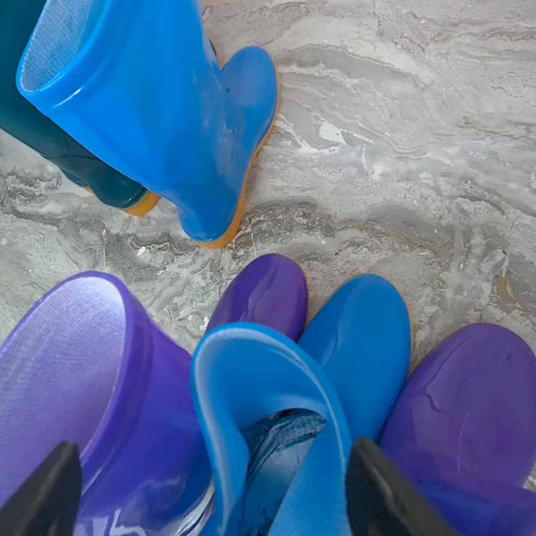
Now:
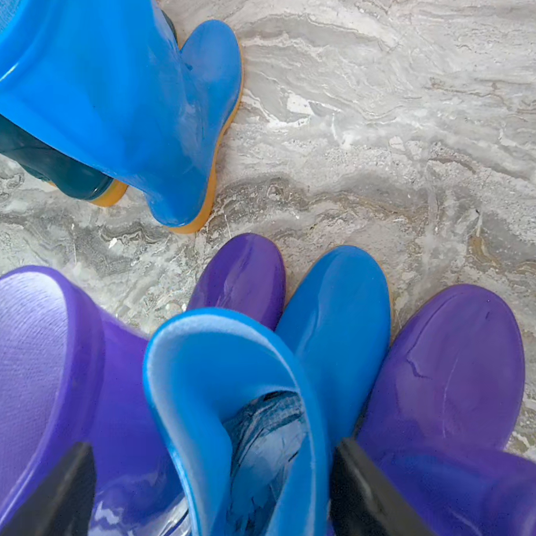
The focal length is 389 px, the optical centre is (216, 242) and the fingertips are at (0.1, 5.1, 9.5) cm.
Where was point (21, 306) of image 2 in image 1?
[78, 306]
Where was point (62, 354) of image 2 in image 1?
[108, 354]
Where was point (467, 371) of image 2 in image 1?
[485, 410]
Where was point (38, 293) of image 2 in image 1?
[94, 296]
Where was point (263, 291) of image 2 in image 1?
[286, 311]
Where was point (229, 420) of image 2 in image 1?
[246, 432]
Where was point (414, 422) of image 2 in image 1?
[428, 455]
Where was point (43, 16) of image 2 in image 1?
[110, 45]
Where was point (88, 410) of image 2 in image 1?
[134, 409]
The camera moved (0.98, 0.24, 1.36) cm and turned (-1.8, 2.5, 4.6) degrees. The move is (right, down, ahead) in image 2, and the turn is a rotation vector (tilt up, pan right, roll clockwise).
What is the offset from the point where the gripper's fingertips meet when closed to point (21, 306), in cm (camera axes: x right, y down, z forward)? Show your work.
In image 1: (78, 306)
Lens distortion: small
Without the rotation = (78, 306) rotated by (1.8, -2.5, -4.6) degrees = (65, 306)
Shift in x = 65 − 21 = 44 px
Pixels from centre = 65 − 216 = -151 px
Depth = (focal length × move right − pixels from centre × move ahead) ÷ shift = (389 × 0.98 − (-151) × 1.36) ÷ 44 = (381.22 − (-205.36)) ÷ 44 = 586.58 ÷ 44 = 13.3 cm
Right of the camera ≈ -6.6 cm
Down from the camera ≈ 2.0 cm
From the fingertips = (right, down, depth) − fingertips = (-6.6, 2.0, 13.3) − (0.1, 5.1, 9.5) = (-6.7, -3.1, 3.8) cm
Would closing now pinch that exact spot? no
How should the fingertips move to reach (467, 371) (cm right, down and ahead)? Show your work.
In image 1: (485, 410)
Lens distortion: small
Without the rotation = (485, 410) rotated by (1.8, -2.5, -4.6) degrees = (469, 371)
Shift in x = 469 − 467 = 2 px, too small to triangulate
Estimated depth ≈ 27.1 cm
Right of the camera ≈ 17.6 cm
Down from the camera ≈ 8.4 cm
From the fingertips = (right, down, depth) − fingertips = (17.6, 8.4, 27.1) − (0.1, 5.1, 9.5) = (17.5, 3.3, 17.6) cm
Would closing now pinch that exact spot? no
